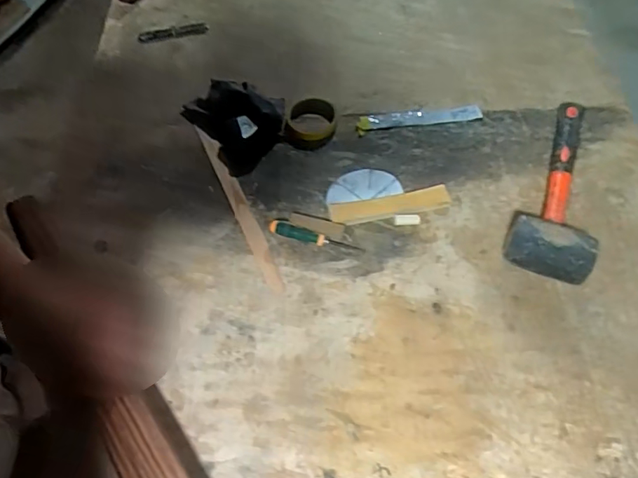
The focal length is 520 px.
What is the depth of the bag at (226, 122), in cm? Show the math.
Edges: (211, 80), (273, 148)
True size ≈ 15.2 cm
Size in the image = √((273 - 211)² + (148 - 80)²) = 92 px
Distance from the camera = focal length × true size / size in the image = 520 × 15.2 / 92 = 85.9 cm
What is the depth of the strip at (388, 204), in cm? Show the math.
Edges: (329, 216), (449, 195)
True size ≈ 18.0 cm
Size in the image = √((449 - 329)² + (216 - 195)²) = 122 px
Distance from the camera = focal length × true size / size in the image = 520 × 18.0 / 122 = 76.7 cm
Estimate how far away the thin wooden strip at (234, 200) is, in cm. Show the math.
Edges: (207, 134), (279, 292)
True size ≈ 26.3 cm
Size in the image = √((279 - 207)² + (292 - 134)²) = 174 px
Distance from the camera = focal length × true size / size in the image = 520 × 26.3 / 174 = 78.6 cm
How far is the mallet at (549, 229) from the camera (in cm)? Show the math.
Edges: (583, 106), (525, 270)
True size ≈ 25.9 cm
Size in the image = √((583 - 525)² + (270 - 106)²) = 174 px
Distance from the camera = focal length × true size / size in the image = 520 × 25.9 / 174 = 77.4 cm
